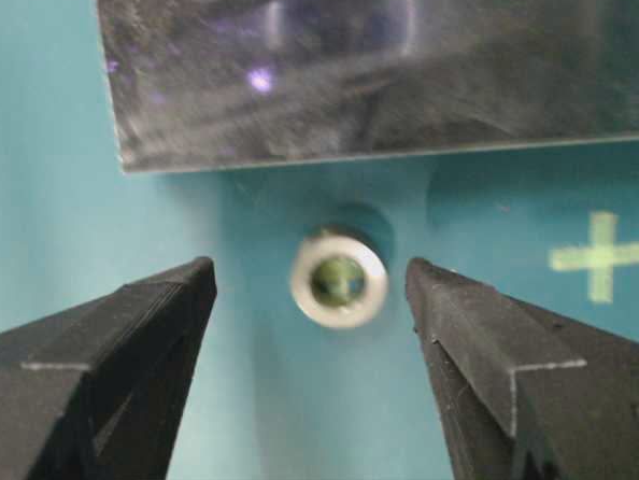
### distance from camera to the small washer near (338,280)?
approximately 0.191 m

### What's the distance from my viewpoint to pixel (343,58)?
approximately 0.150 m

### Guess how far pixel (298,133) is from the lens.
approximately 0.155 m

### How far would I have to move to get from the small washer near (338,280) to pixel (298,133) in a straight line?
approximately 0.051 m

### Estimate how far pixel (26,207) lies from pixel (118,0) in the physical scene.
approximately 0.068 m

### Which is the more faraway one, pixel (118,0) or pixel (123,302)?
pixel (118,0)

